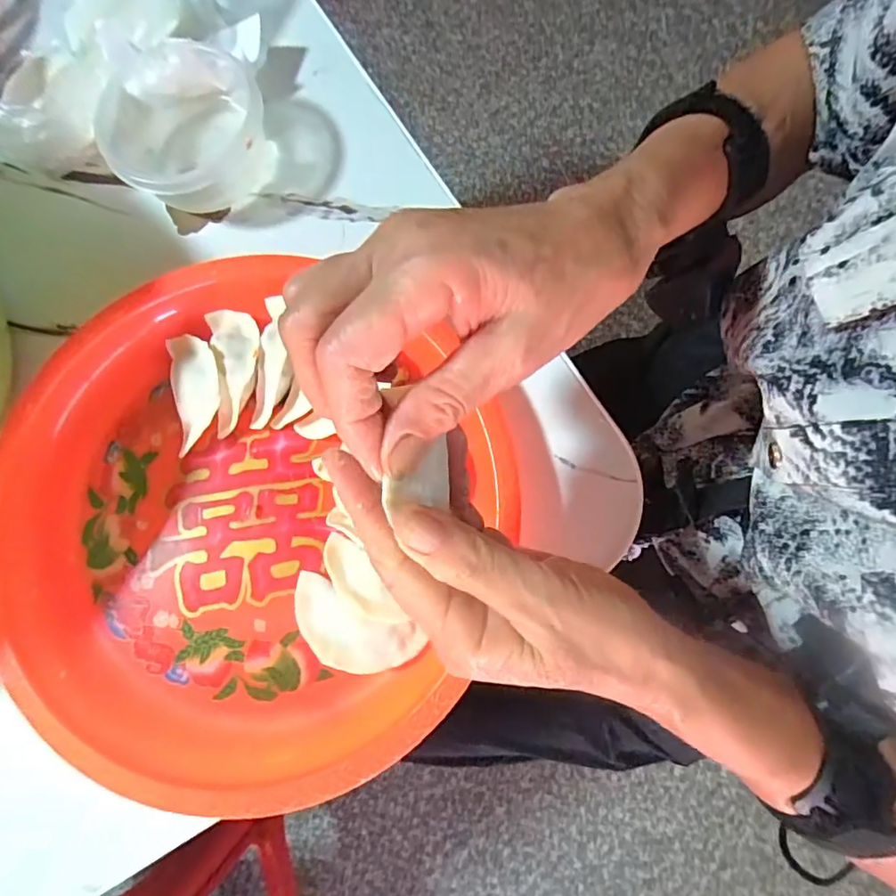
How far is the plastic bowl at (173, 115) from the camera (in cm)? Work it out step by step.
Edge pixels: (93, 125), (263, 125)
Real size ≈ 10.9 cm
Size in the image = 263 - 93 = 170 px
Focal length ≈ 540 px
Distance = focal length * real size / size in the image = 540 * 10.9 / 170 = 34.6 cm
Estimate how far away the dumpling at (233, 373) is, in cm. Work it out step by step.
Edge pixels: (220, 310), (232, 431)
Real size ≈ 7.4 cm
Size in the image = sqrt((232 - 220)^2 + (431 - 310)^2) = 122 px
Distance = focal length * real size / size in the image = 540 * 7.4 / 122 = 32.8 cm
